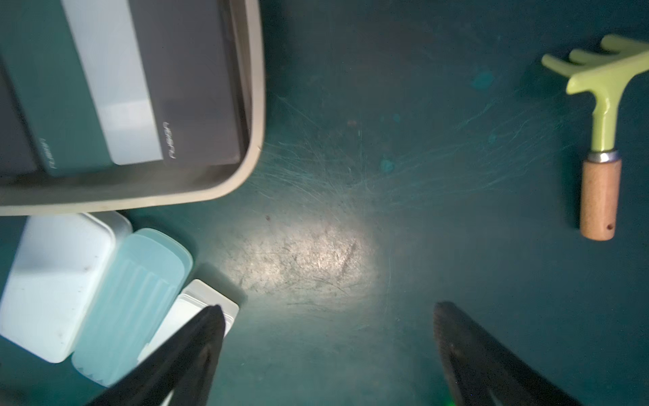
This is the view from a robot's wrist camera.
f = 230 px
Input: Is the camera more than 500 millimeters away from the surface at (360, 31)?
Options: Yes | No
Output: No
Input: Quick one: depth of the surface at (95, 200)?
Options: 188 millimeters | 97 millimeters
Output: 188 millimeters
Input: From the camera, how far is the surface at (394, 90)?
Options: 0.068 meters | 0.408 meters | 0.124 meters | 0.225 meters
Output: 0.225 meters
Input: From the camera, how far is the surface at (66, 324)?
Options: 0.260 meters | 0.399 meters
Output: 0.260 meters
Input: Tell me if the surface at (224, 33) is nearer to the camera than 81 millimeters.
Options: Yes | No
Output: No
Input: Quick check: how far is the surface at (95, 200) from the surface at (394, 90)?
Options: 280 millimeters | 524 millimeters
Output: 280 millimeters
